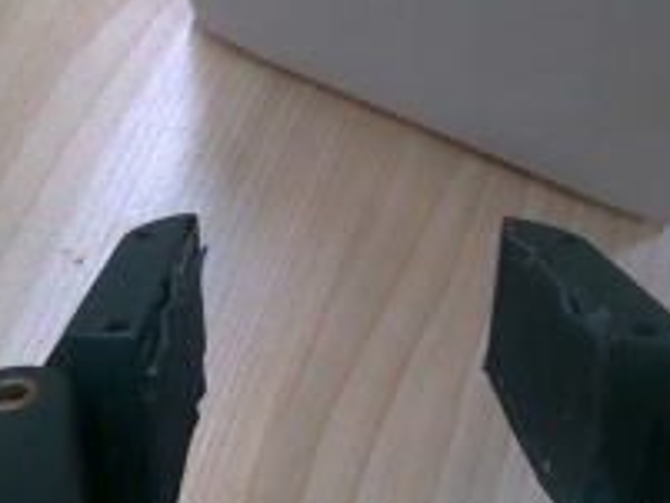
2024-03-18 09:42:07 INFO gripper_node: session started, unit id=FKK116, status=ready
(1) depth from camera for the spot at (341,68)
Reply in plain English.
Solution: From the viewpoint of this photo, the spot at (341,68) is 7.6 inches away.
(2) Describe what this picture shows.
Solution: Two dark gripper fingers are held open above a light wood-grain surface, with a plain pale grey or white object at the top right.
(3) Range to the spot at (561,81)? Reply in plain English.
Solution: The range from the camera to the spot at (561,81) is 6.2 inches.
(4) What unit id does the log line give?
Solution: FKK116
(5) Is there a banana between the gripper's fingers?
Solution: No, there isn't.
(6) Let me know the depth of the box wall at (598,38). Reply in plain English.
Solution: Seen from the camera, the box wall at (598,38) lies at a depth of 5.5 inches.
(7) Estimate the camera's range to the spot at (668,164). Reply in plain English.
Solution: From the viewpoint of this photo, the spot at (668,164) is 6.8 inches away.
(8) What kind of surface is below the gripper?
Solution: It is a light wooden surface with visible grain.
